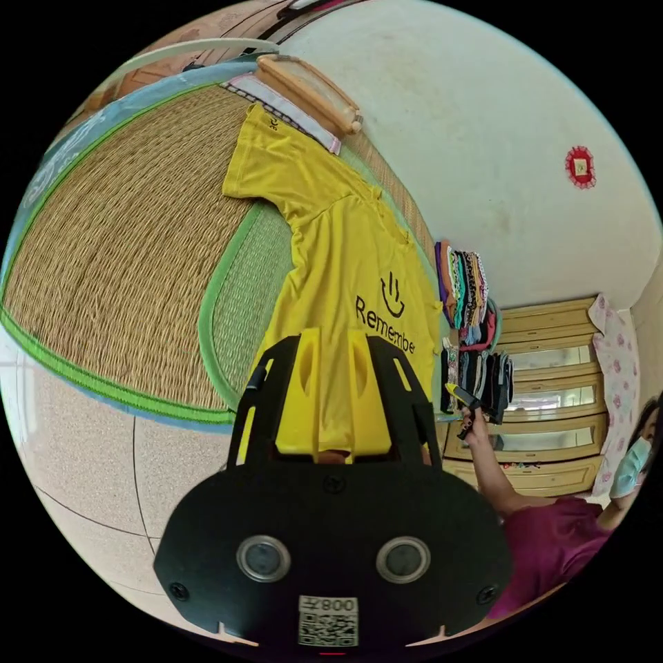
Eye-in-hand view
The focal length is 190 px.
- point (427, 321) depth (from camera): 32.9 inches.
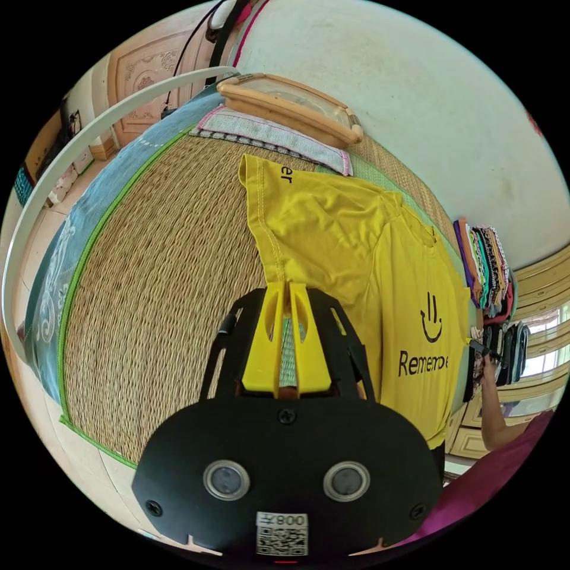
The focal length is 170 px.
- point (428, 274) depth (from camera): 16.6 inches.
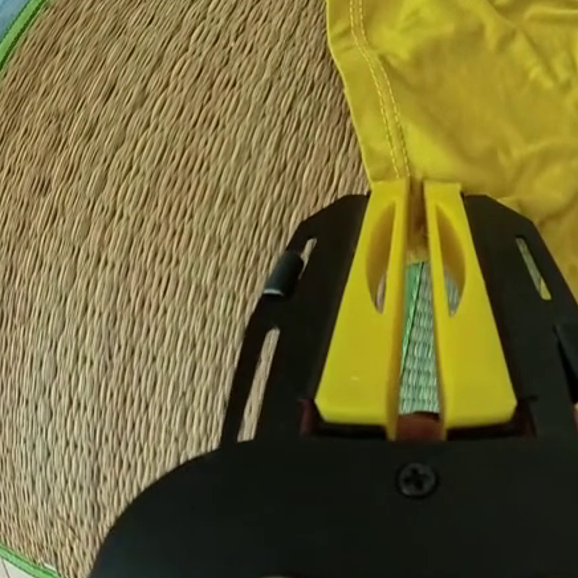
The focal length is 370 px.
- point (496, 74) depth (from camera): 8.3 inches.
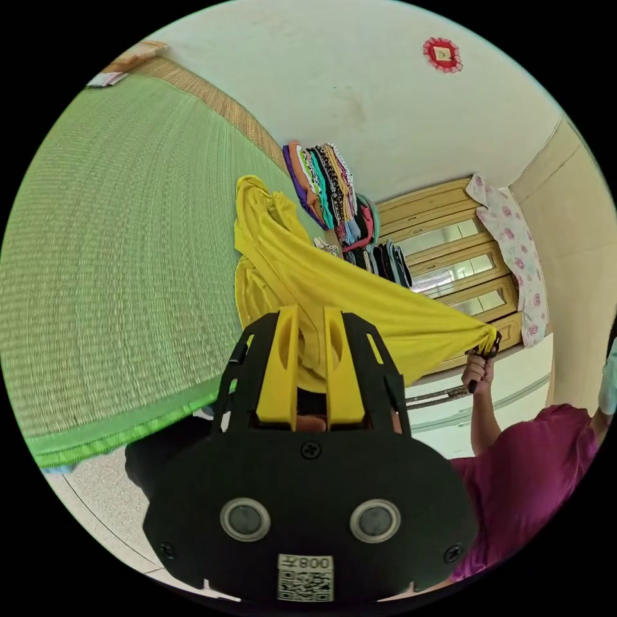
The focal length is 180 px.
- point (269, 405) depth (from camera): 2.5 inches.
